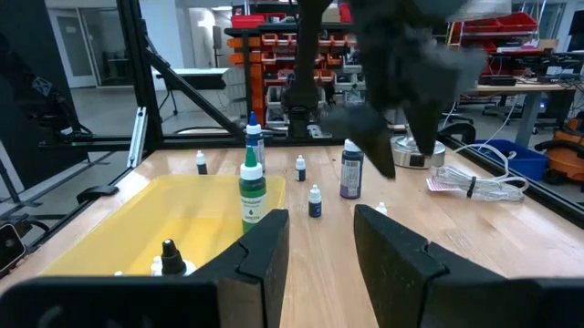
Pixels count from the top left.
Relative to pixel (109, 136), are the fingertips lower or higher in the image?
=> Lower.
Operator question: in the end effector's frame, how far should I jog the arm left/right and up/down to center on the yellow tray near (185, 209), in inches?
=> 6.7in to the left, then 6.2in down.
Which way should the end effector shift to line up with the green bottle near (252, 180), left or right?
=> Left.
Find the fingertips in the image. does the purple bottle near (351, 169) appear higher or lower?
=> Higher.
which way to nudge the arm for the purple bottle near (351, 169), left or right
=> Right.
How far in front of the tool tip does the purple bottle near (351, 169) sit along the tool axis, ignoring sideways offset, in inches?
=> 13.2in.
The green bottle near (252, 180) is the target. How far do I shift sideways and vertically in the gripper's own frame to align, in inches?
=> 2.4in to the left, then 3.5in down.
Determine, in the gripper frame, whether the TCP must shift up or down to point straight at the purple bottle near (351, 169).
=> Down.
